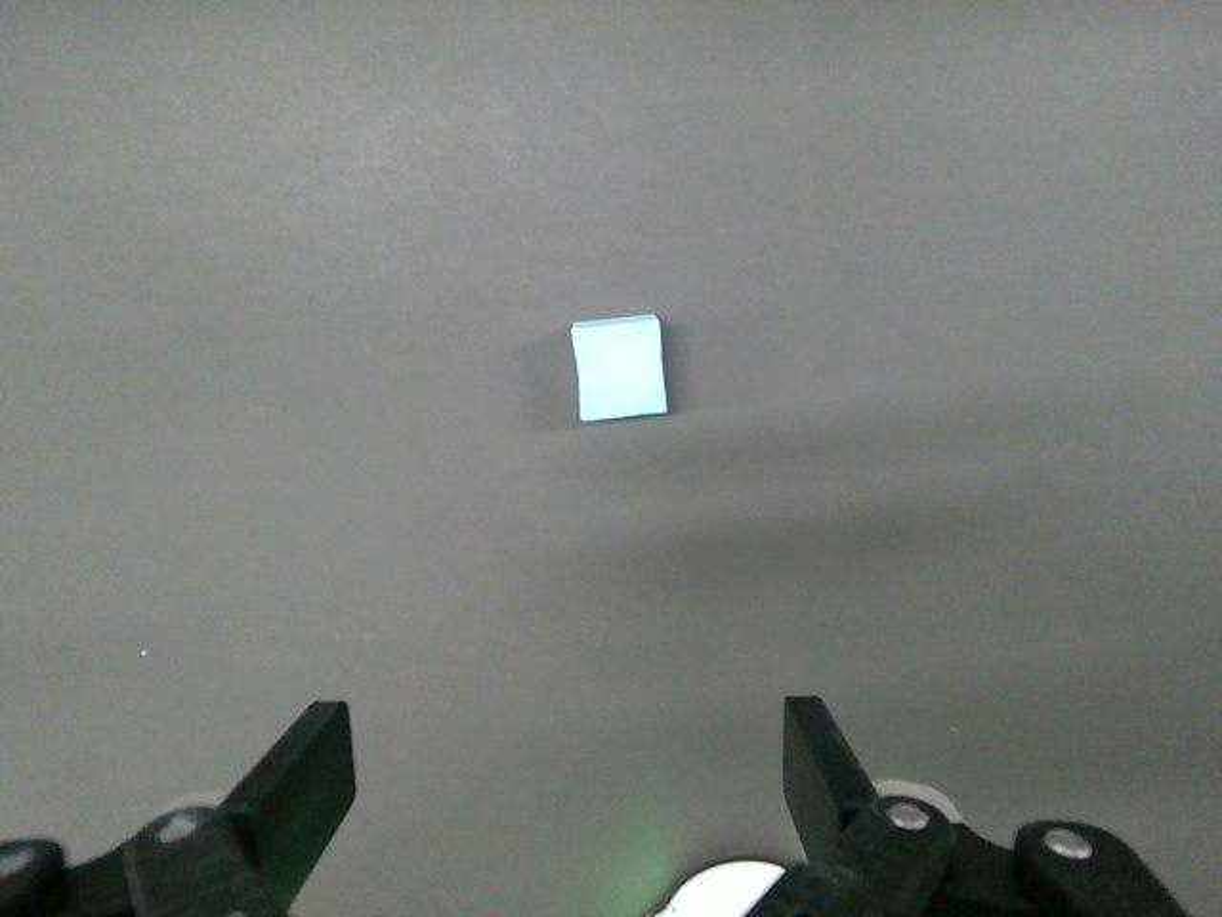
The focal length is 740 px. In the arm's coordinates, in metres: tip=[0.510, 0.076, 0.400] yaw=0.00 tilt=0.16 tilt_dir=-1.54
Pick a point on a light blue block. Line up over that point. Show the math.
Light blue block: pixel (621, 369)
Spot straight below the gripper: (600, 418)
Error right in the picture ≈ 0.016 m
Error up in the picture ≈ 0.043 m
Picture right, in the arm's axes = (cos(yaw), sin(yaw)) = (cos(0.00), sin(0.00)) = (1.000, 0.000)
Picture up, in the arm's axes = (-sin(yaw), cos(yaw)) = (0.000, 1.000)
Move = error right × picture right + error up × picture up = 0.016 × (1.000, 0.000) + 0.043 × (0.000, 1.000) = (0.016, 0.043) m
New position = tip + move = (0.510, 0.076) + (0.016, 0.043) = (0.526, 0.119) m
Length of the move = √(0.016² + 0.043²) = 0.046 m
Already lined up (within 0.02 m)? 0.046 ≥ 0.02, so no
